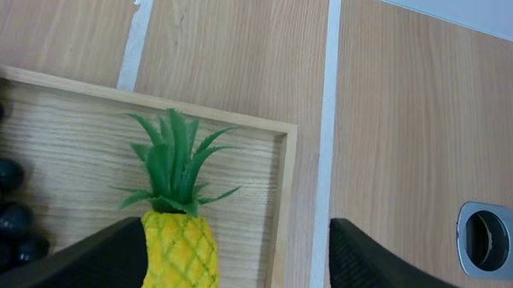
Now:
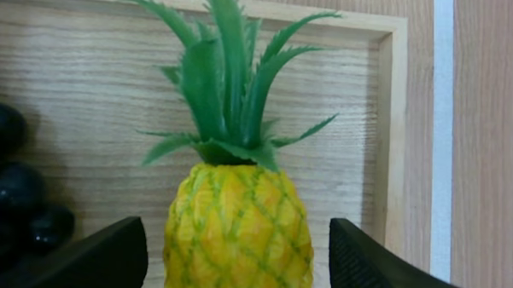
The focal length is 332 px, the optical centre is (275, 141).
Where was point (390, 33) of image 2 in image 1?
[286, 134]
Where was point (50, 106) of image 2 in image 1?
[43, 162]
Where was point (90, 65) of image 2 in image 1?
[78, 135]
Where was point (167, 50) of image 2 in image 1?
[135, 130]
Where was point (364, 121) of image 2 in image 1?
[267, 189]
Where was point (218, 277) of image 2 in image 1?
[154, 281]
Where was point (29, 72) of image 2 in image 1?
[31, 137]
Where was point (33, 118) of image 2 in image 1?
[29, 170]
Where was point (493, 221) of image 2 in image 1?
hidden
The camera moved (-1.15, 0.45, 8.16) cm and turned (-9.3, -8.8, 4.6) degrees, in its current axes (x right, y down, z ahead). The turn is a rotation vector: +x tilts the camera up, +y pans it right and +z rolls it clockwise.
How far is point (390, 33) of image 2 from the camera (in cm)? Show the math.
In image 1: (286, 134)
Lens distortion: small
Corrected for the turn = (286, 134) rotated by (9.3, 8.8, -4.6) degrees = (336, 76)
Disparity in x = 336 - 390 = -54 px
Pixels from centre = 336 - 275 = 61 px
Depth = (focal length * move right - pixels from centre * move ahead) / disparity = (332 * (-1.15) - 61 * 8.16) / (-54) = (-381.8 - 497.76) / (-54) = -879.56 / (-54) = 16.3 cm
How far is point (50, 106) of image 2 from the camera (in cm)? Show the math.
In image 1: (43, 162)
Lens distortion: small
Corrected for the turn = (43, 162) rotated by (9.3, 8.8, -4.6) degrees = (112, 123)
Disparity in x = 112 - 50 = 62 px
Pixels from centre = 112 - 275 = -163 px
Depth = (focal length * move right - pixels from centre * move ahead) / disparity = (332 * (-1.15) - (-163) * 8.16) / 62 = (-381.8 - (-1330.08)) / 62 = 948.28 / 62 = 15.3 cm
